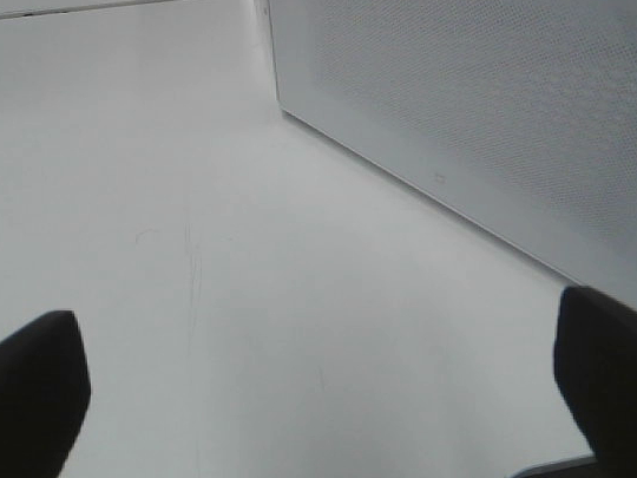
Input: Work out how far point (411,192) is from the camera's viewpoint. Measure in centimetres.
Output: 47.8 cm.
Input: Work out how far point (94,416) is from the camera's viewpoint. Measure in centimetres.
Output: 37.5 cm.
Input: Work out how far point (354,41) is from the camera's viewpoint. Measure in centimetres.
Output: 40.4 cm.
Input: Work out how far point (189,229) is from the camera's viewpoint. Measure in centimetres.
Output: 46.3 cm.
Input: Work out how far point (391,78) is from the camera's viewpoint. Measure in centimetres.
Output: 40.0 cm.
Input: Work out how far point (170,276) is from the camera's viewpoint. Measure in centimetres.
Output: 43.6 cm.
